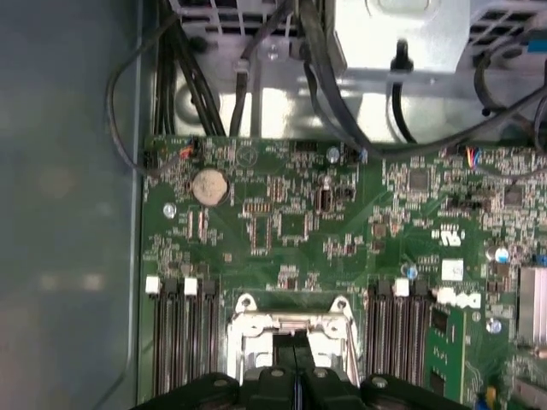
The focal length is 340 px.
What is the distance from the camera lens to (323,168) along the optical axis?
0.200 meters

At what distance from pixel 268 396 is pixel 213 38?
198mm

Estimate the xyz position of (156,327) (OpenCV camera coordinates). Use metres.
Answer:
(-0.066, 0.068, 0.194)

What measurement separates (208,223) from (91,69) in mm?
96

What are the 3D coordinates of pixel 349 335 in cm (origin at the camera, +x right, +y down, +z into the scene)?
(4.5, 7.4, 19.6)

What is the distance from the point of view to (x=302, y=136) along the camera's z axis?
0.213 metres

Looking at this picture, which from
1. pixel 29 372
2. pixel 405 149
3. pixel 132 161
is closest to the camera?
pixel 29 372

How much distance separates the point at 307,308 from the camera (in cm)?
19.9

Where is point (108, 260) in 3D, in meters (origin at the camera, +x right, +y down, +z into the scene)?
(-0.080, 0.026, 0.166)

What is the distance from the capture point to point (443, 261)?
0.201m

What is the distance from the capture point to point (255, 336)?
0.192 metres

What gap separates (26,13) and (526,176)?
253 millimetres

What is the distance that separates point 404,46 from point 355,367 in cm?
16.8

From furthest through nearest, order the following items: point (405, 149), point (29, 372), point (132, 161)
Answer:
point (405, 149)
point (132, 161)
point (29, 372)

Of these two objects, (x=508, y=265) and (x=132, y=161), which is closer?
(x=132, y=161)

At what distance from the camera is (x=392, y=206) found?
200mm

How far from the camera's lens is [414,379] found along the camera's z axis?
196 millimetres

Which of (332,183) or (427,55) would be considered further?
(332,183)

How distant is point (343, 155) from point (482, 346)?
0.466 feet

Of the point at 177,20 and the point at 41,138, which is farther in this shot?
the point at 177,20

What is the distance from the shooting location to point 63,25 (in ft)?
0.410

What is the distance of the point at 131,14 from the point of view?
0.179 m

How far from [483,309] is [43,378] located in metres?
0.224
